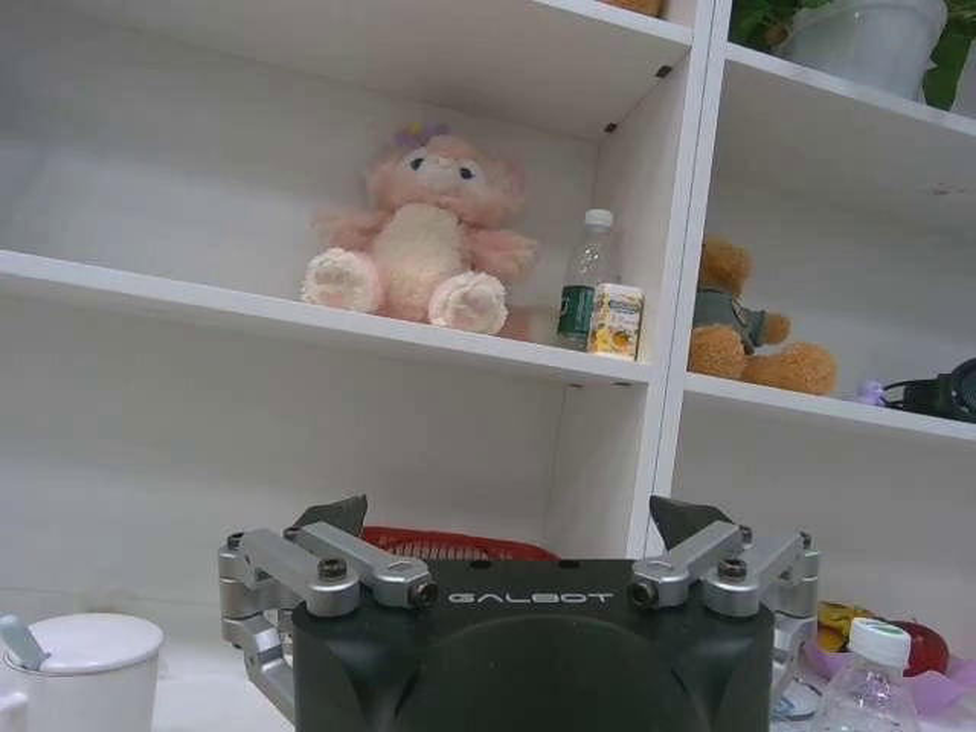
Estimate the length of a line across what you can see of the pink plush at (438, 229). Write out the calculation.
Actual size ≈ 21.1 cm
Edge pixels: (349, 213), (535, 247)
Apparent size = √((535 - 349)² + (247 - 213)²) = 189 px
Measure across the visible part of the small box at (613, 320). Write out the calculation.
Actual size ≈ 4.8 cm
Edge pixels: (593, 317), (639, 324)
Apparent size = √((639 - 593)² + (324 - 317)²) = 47 px
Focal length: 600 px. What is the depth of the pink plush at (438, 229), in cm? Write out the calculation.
Distance = focal length × actual size / apparent size = 600 × 21.1 / 189 = 67.0 cm
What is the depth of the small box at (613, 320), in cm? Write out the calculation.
Distance = focal length × actual size / apparent size = 600 × 4.8 / 47 = 61.3 cm
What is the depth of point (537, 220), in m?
0.808
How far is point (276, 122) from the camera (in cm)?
74.6
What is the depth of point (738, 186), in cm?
87.4
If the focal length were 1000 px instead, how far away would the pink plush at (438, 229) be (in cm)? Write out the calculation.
Distance = focal length × actual size / apparent size = 1000 × 21.1 / 189 = 111.6 cm
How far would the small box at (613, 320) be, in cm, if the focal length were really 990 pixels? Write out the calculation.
Distance = focal length × actual size / apparent size = 990 × 4.8 / 47 = 101.1 cm
